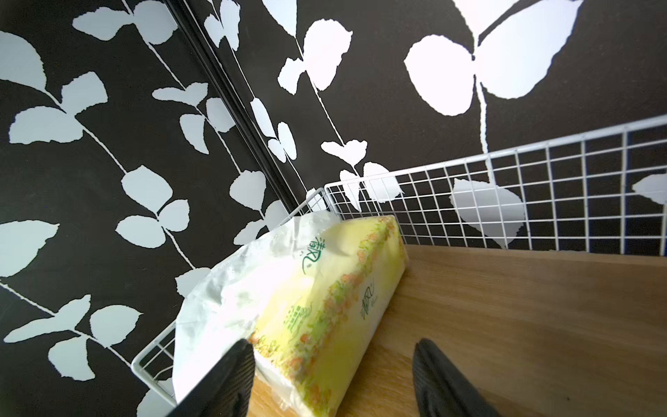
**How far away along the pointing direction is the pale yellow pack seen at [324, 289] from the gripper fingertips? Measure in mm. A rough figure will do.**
38

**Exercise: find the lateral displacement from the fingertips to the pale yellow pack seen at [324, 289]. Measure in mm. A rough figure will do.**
left by 4

